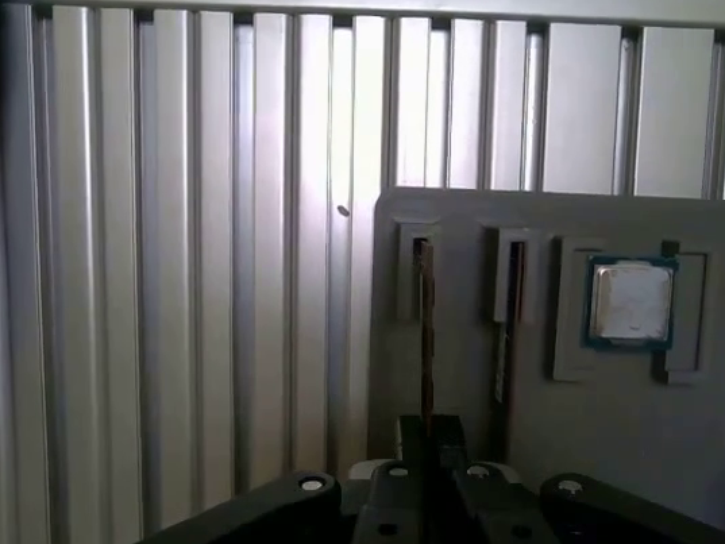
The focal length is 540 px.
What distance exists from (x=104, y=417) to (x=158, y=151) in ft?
0.374

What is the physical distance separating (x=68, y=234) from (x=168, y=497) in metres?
0.119

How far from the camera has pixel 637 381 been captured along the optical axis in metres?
0.219

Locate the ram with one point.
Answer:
(425, 332)

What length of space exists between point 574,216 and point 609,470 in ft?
0.360

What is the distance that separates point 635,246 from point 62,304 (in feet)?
0.775

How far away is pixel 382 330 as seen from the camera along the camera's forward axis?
219 mm

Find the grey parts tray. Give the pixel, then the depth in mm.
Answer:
[462, 224], 213 mm

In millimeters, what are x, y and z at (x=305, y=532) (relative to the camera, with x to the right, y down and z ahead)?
(-11, 49, 101)

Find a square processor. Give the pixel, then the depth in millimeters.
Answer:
(631,304), 205 millimeters

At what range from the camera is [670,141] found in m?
0.215

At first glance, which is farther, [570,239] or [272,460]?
[272,460]

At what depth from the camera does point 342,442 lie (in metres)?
0.228

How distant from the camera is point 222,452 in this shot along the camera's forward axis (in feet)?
0.751

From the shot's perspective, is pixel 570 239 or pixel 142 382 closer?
pixel 570 239

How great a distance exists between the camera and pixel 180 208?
0.722 ft

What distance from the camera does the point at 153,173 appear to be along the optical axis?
0.722 feet

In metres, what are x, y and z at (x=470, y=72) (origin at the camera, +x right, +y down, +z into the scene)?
(0.044, -0.081, 0.214)

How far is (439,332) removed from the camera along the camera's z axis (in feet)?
0.716
